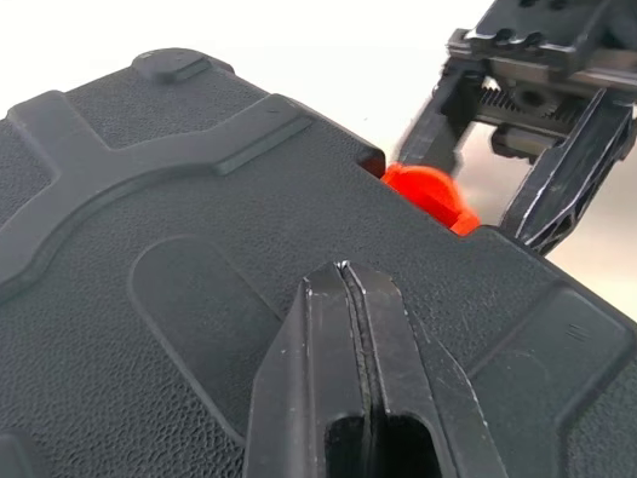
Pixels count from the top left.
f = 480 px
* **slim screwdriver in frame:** NO
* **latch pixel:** 430,194
